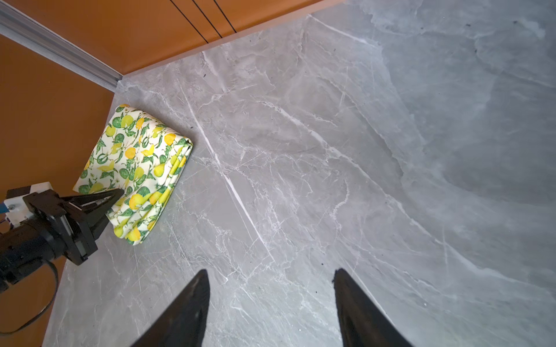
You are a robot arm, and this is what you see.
The lemon skirt at (139, 162) is positioned to the gripper's left.
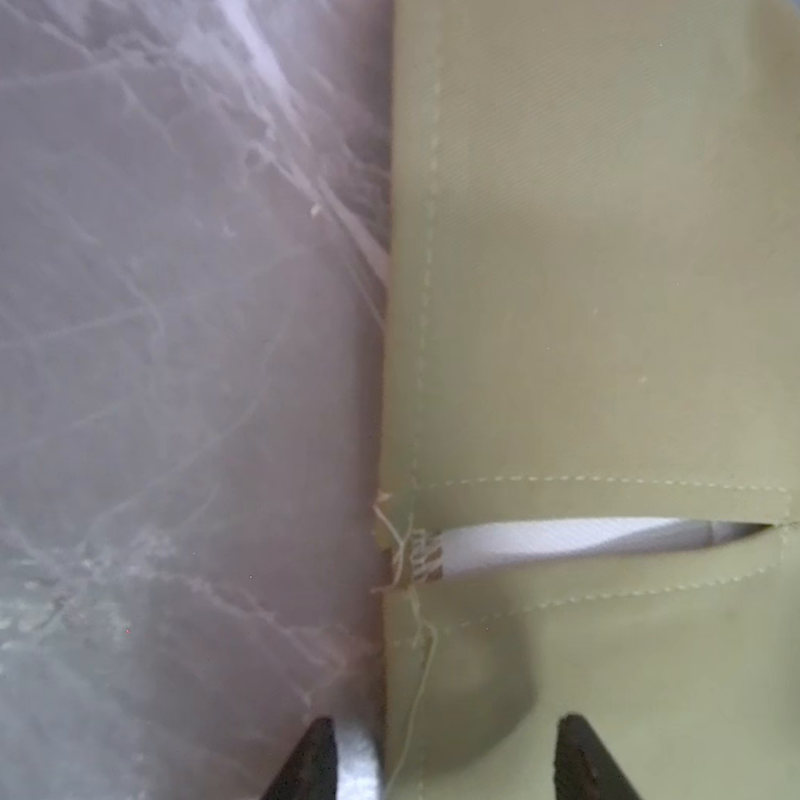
The skirt at (731, 314) is positioned to the gripper's right.
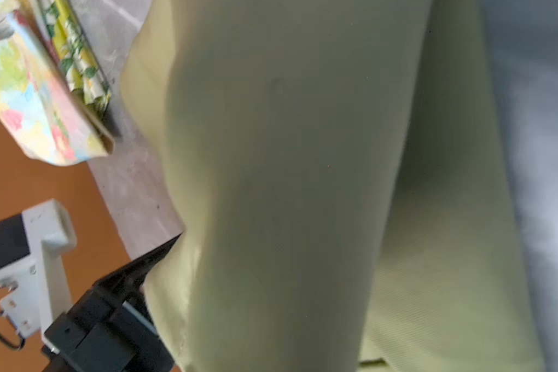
The lemon-print skirt at (67, 41) is positioned to the gripper's left.
